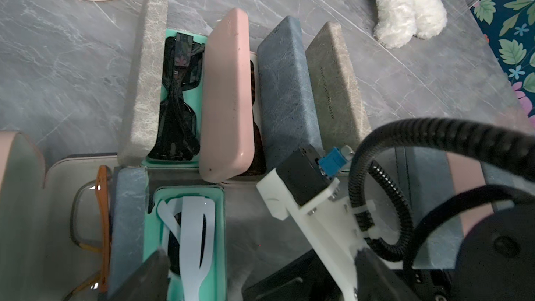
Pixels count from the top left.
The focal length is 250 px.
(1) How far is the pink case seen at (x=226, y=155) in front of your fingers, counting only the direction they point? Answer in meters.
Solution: 0.108 meters.
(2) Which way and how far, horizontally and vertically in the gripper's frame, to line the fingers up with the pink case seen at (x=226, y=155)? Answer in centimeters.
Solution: Left 3.5 centimeters, down 2.9 centimeters.
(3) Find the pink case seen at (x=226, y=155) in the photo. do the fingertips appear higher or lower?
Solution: Lower.
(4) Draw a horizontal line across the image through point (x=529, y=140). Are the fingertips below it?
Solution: Yes.
